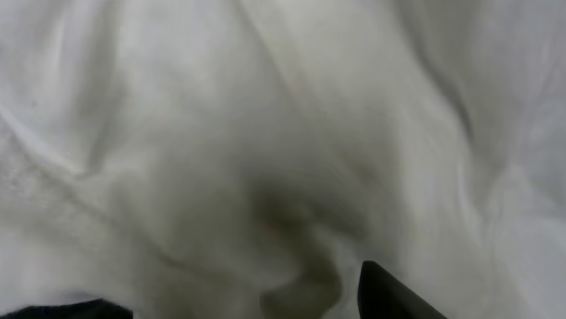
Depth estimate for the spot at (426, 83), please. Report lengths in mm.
139mm
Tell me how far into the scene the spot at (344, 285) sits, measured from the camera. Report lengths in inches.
5.2in
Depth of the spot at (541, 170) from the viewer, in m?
0.171m
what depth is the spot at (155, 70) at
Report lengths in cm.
9.9cm
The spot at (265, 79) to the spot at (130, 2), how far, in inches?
1.8in
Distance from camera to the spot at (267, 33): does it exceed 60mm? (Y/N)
Y
